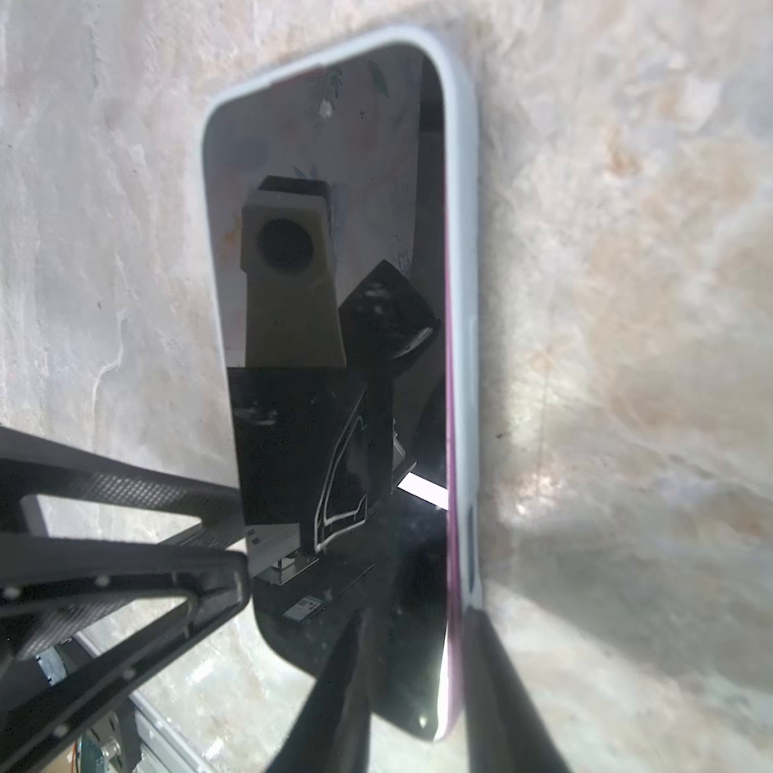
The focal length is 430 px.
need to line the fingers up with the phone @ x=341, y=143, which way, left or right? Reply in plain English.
With respect to the fingers, the phone @ x=341, y=143 is located on the left.
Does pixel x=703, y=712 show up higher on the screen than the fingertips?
No.
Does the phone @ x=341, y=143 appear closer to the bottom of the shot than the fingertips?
No.
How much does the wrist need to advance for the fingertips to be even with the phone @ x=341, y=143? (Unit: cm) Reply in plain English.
Counting only the direction the gripper points, the phone @ x=341, y=143 is ahead of the jaw tips by 4.4 cm.
